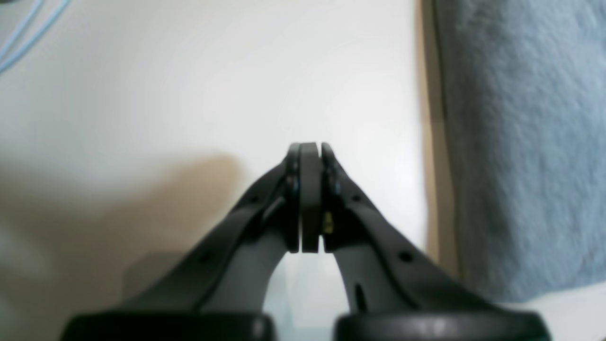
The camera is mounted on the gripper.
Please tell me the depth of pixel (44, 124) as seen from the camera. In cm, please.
15.2 centimeters
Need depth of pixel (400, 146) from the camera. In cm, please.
16.4 centimeters
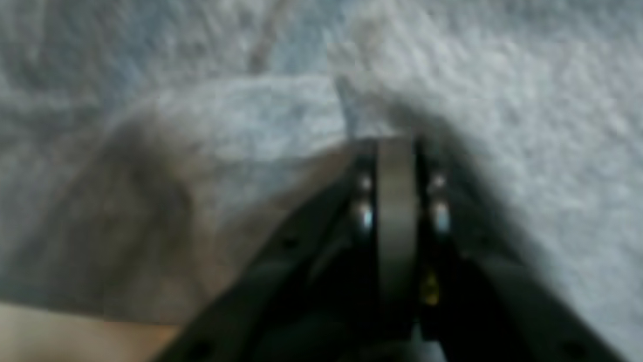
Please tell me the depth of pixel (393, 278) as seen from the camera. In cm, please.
9.7 centimeters
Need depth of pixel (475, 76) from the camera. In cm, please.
11.7 centimeters
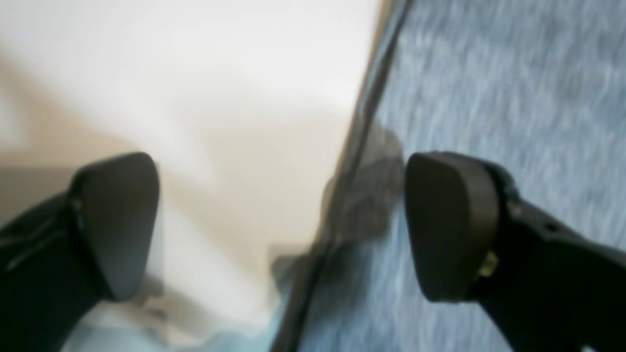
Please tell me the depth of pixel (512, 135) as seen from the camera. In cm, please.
14.2 centimeters
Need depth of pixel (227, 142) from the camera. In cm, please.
11.5 centimeters
